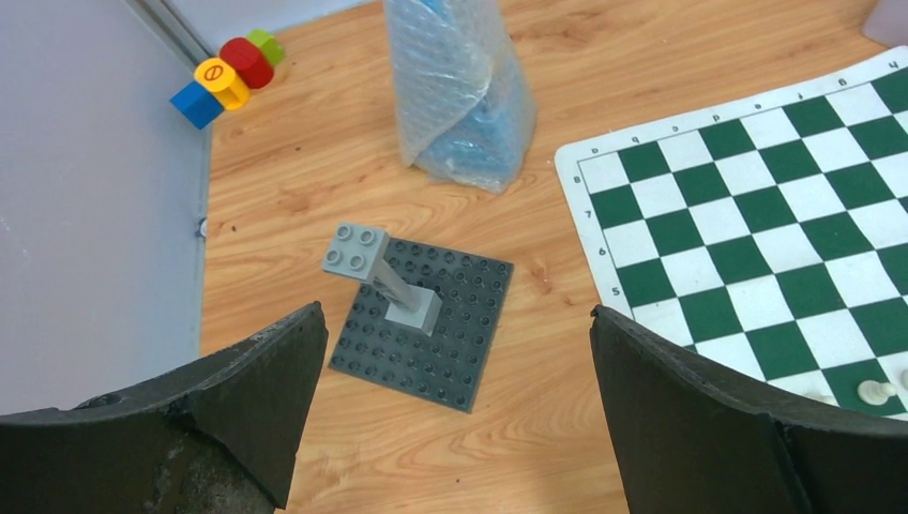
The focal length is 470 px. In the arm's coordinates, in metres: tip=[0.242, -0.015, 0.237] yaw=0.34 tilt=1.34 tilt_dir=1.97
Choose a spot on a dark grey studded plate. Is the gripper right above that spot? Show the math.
Dark grey studded plate: at (426, 366)
Spot straight below the gripper: (525, 411)
Error right in the image: about -0.075 m
Error up in the image: about 0.034 m
Image right, in the arm's axes = (cos(yaw), sin(yaw)) = (cos(0.34), sin(0.34)) = (0.943, 0.333)
Image up, in the arm's axes = (-sin(yaw), cos(yaw)) = (-0.333, 0.943)
Move = error right * image right + error up * image up = -0.075 * (0.943, 0.333) + 0.034 * (-0.333, 0.943) = (-0.082, 0.007) m
Target = tip + move = (0.242, -0.015) + (-0.082, 0.007) = (0.160, -0.008) m
Length of the move = sqrt((-0.082)^2 + 0.007^2) = 0.082 m
Lined up (within 0.02 m)? 0.082 >= 0.02, so no
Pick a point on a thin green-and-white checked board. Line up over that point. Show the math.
Thin green-and-white checked board: at (739, 198)
Spot straight below the gripper: (525, 411)
Error right in the image: about 0.188 m
Error up in the image: about 0.166 m
Image right, in the arm's axes = (cos(yaw), sin(yaw)) = (cos(0.34), sin(0.34)) = (0.943, 0.333)
Image up, in the arm's axes = (-sin(yaw), cos(yaw)) = (-0.333, 0.943)
Move = error right * image right + error up * image up = 0.188 * (0.943, 0.333) + 0.166 * (-0.333, 0.943) = (0.122, 0.219) m
Target = tip + move = (0.242, -0.015) + (0.122, 0.219) = (0.364, 0.204) m
Length of the move = sqrt(0.122^2 + 0.219^2) = 0.251 m
Lined up to begin with (within 0.02 m)? 0.251 >= 0.02, so no
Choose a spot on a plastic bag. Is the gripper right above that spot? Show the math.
Plastic bag: at (465, 102)
Spot straight below the gripper: (525, 411)
Error right in the image: about -0.025 m
Error up in the image: about 0.217 m
Image right, in the arm's axes = (cos(yaw), sin(yaw)) = (cos(0.34), sin(0.34)) = (0.943, 0.333)
Image up, in the arm's axes = (-sin(yaw), cos(yaw)) = (-0.333, 0.943)
Move = error right * image right + error up * image up = -0.025 * (0.943, 0.333) + 0.217 * (-0.333, 0.943) = (-0.096, 0.196) m
Target = tip + move = (0.242, -0.015) + (-0.096, 0.196) = (0.146, 0.181) m
Length of the move = sqrt((-0.096)^2 + 0.196^2) = 0.218 m
Lined up (within 0.02 m)? 0.218 >= 0.02, so no
